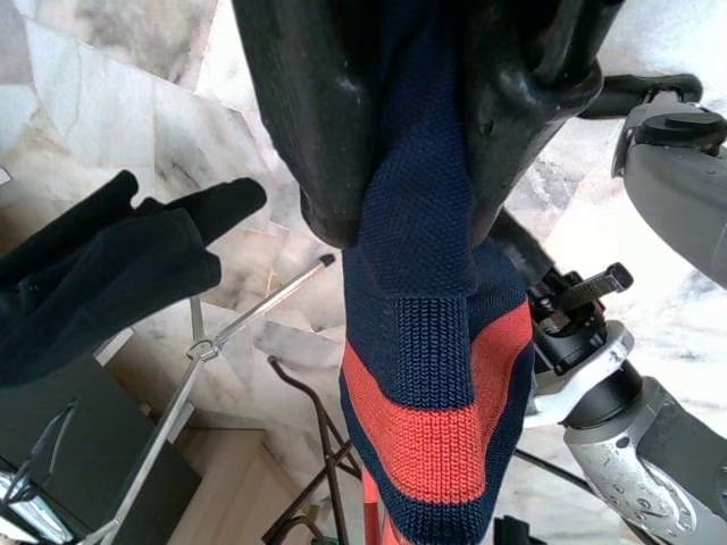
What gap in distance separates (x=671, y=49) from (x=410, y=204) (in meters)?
0.818

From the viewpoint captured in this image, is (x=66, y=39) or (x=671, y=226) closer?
(x=671, y=226)

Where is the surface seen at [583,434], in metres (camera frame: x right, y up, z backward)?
(0.127, -0.088, -0.259)

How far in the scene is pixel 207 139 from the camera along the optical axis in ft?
3.115

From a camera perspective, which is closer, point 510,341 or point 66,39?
point 510,341

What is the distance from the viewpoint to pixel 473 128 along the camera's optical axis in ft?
0.200

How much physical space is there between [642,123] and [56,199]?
126.3 cm

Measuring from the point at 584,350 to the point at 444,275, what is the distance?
0.718ft

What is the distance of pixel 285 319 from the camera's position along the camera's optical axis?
123.4 cm

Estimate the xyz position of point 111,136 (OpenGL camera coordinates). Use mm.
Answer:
(-555, 322, -994)

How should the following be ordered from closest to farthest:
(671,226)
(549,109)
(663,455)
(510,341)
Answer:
1. (549,109)
2. (510,341)
3. (663,455)
4. (671,226)

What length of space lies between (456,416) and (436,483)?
0.011m

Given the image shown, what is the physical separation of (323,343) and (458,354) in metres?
1.213

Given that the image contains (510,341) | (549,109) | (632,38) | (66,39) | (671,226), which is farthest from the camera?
(66,39)

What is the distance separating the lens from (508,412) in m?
0.107

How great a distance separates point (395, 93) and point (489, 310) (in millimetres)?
65

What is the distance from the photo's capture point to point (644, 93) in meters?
0.658

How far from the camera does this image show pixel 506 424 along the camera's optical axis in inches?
4.13

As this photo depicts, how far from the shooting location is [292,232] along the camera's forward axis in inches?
41.29

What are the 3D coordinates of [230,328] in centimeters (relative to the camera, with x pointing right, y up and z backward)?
(-29.2, -10.3, -99.4)

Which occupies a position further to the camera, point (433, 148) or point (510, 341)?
point (510, 341)

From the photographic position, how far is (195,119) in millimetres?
930

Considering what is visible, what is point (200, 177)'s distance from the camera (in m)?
1.006
